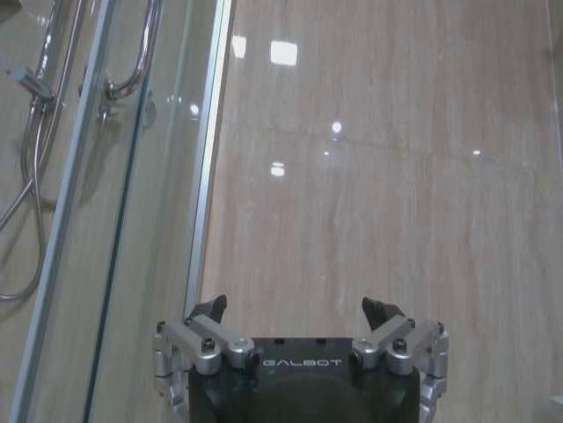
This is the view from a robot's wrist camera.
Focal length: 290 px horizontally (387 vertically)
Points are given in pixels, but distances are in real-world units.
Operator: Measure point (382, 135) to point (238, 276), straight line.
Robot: 0.376m
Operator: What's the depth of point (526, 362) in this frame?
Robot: 0.551m
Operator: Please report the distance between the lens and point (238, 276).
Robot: 0.557m
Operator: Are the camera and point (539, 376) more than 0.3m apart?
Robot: yes
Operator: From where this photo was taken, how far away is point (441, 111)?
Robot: 0.631m
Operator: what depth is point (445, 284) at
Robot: 0.573m
